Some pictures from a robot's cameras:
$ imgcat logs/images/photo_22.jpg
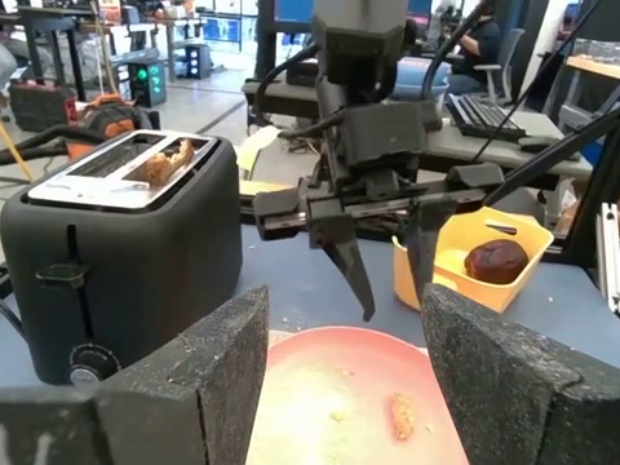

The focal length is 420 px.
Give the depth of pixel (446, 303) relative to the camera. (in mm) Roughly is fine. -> 92
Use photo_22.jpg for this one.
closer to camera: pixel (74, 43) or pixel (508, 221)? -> pixel (508, 221)
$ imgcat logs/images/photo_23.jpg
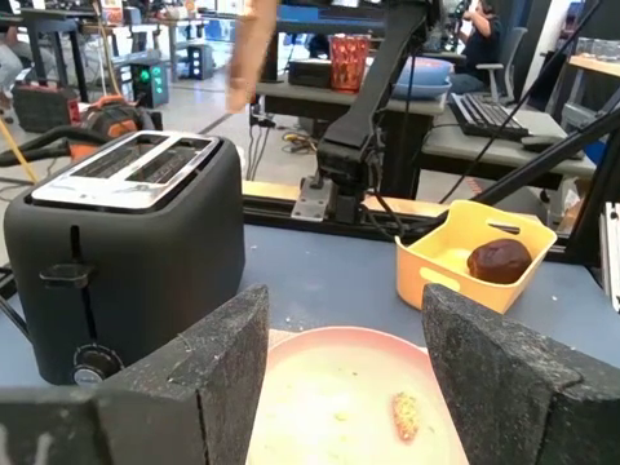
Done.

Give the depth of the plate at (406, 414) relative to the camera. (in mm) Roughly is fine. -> 342
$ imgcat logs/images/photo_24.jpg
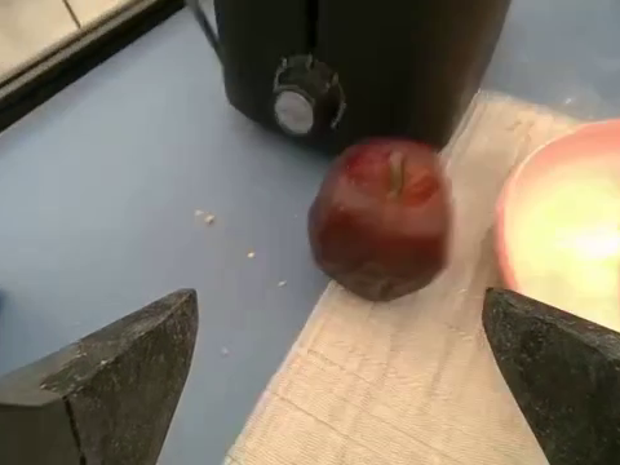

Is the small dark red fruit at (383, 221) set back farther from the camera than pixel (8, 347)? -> no
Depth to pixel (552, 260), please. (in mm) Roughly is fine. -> 214
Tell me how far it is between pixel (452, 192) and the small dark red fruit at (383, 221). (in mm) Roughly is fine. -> 108
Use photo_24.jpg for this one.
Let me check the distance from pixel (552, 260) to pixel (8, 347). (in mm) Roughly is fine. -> 261
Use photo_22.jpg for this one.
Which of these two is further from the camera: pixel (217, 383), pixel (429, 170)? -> pixel (429, 170)
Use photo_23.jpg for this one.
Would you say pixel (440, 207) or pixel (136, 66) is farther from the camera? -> pixel (136, 66)
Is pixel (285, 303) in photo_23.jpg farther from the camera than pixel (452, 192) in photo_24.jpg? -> yes
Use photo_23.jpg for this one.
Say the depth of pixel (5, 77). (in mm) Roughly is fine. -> 3519
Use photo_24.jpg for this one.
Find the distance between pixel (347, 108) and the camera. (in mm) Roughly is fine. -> 208
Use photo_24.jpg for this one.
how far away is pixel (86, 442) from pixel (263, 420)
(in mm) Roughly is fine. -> 114
